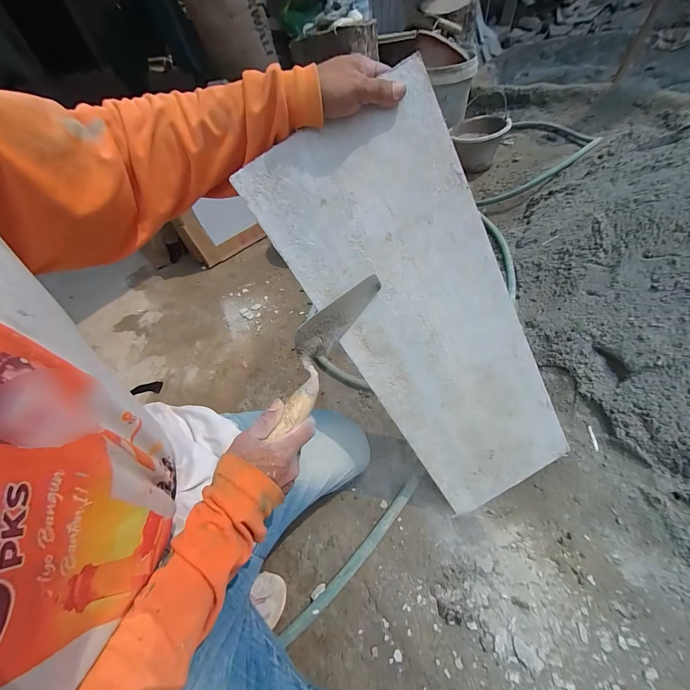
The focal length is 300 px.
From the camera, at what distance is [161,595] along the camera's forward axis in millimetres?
240

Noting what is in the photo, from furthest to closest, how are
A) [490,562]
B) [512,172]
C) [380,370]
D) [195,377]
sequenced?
[512,172], [195,377], [490,562], [380,370]

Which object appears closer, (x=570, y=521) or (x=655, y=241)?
(x=570, y=521)

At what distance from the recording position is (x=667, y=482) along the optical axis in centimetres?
54.7

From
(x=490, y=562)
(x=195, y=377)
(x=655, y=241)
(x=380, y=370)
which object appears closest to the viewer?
(x=380, y=370)

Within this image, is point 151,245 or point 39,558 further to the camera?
point 151,245

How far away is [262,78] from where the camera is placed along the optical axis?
308 mm

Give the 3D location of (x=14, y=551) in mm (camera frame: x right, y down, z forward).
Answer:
(-176, 110, 159)

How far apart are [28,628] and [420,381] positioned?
0.44 metres

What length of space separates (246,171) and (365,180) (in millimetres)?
140

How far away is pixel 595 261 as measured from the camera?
2.451ft

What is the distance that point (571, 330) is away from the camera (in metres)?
0.72

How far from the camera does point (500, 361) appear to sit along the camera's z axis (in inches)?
19.52

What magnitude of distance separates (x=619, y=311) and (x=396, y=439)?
579mm

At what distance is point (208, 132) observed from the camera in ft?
1.04

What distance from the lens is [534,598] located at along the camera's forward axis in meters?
0.51

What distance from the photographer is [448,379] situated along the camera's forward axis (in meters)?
0.49

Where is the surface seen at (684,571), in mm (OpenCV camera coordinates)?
(572, 381, 503)

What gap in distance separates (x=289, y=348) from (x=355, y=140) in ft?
2.14

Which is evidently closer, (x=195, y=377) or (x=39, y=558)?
(x=39, y=558)

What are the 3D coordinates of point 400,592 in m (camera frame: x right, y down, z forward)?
(0.100, 0.444, 0.535)

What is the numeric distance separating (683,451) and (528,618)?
40.5 cm

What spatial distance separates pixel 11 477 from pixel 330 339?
1.012ft
